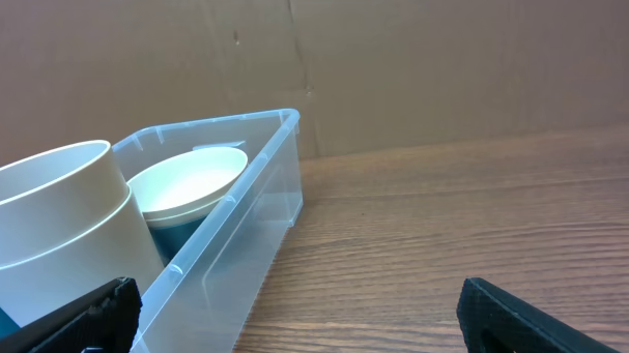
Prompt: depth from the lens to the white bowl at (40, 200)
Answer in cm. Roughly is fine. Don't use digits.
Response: twenty centimetres

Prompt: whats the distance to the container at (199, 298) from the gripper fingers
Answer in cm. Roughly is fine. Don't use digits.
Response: fifteen centimetres

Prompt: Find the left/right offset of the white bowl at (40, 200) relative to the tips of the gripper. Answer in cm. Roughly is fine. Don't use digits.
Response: sixteen centimetres to the left

